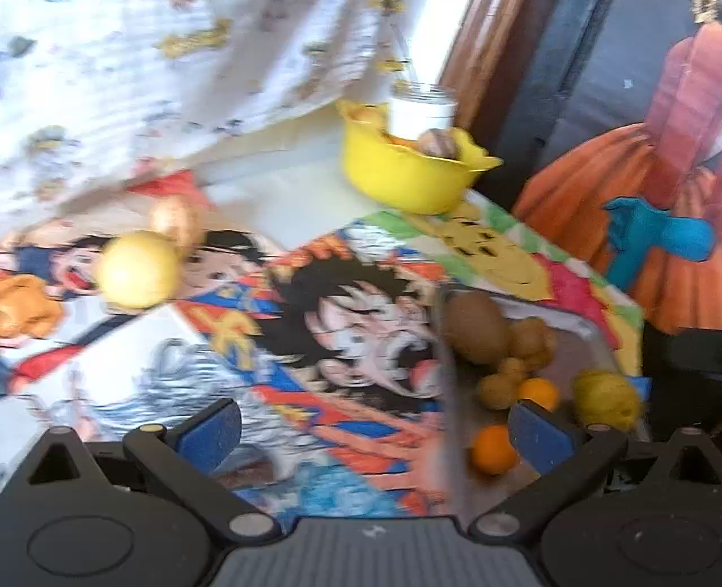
Operator: Now find how far the spot at x=46, y=494 is from the spot at x=124, y=195.
A) 8.0 cm
B) 36.9 cm
C) 17.2 cm
Robot: B)
Operator: Along the viewing direction, how far away is the spot at x=22, y=241?
A) 26.8 cm
B) 8.8 cm
C) 15.3 cm
D) 46.7 cm
Robot: A)
Operator: Please tell me whether the spot at x=264, y=376 or the spot at x=277, y=311 is farther from the camera.
A) the spot at x=264, y=376
B) the spot at x=277, y=311
Robot: B)
